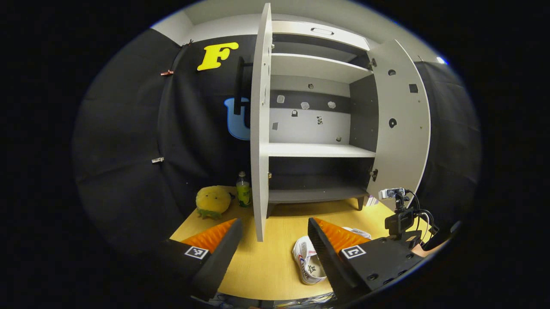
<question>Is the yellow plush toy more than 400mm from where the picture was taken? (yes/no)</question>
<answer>Yes</answer>
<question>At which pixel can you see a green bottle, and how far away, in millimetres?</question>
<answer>(243, 191), 595mm</answer>
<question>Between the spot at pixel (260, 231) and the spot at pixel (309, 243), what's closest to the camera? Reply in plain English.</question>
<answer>For the spot at pixel (260, 231) versus the spot at pixel (309, 243), closer to the camera is the spot at pixel (260, 231).</answer>
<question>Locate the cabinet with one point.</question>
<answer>(318, 150)</answer>
